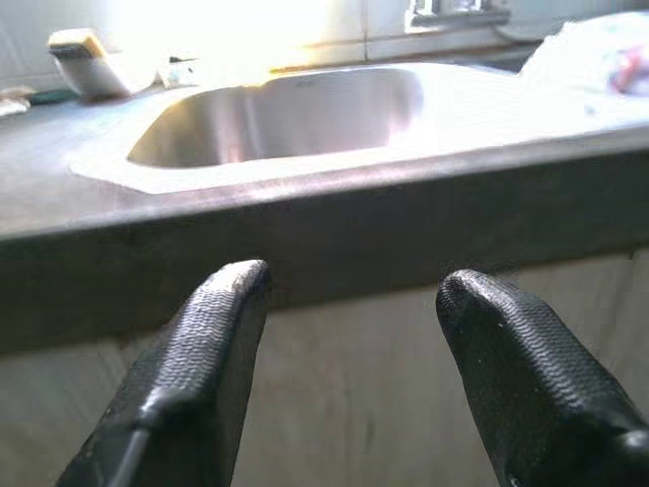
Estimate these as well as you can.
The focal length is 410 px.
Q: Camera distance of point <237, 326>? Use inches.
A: 2.8
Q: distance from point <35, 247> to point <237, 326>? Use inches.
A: 7.8
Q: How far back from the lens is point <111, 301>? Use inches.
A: 9.3
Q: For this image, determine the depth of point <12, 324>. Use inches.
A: 9.2
